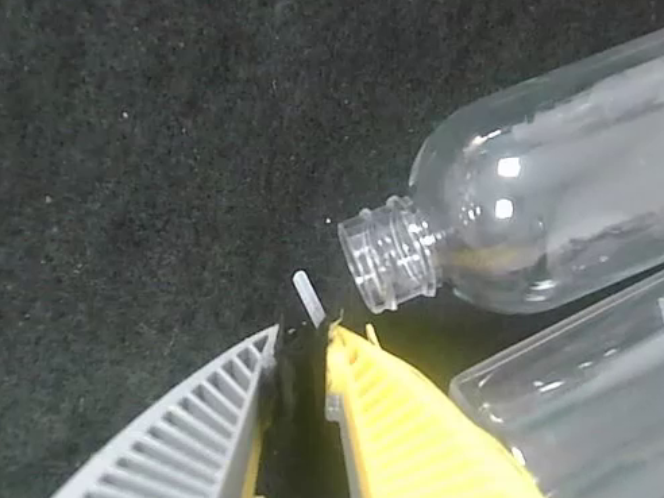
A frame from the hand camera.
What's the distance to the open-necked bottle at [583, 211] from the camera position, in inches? 5.5 in.
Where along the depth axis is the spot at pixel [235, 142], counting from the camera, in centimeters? 14.7 cm.
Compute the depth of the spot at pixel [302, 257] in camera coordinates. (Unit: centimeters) 14.5 cm.
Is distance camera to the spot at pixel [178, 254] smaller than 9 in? Yes.
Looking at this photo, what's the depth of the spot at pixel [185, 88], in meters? 0.148 m.
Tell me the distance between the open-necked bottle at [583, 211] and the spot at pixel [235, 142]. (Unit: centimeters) 8.3 cm.
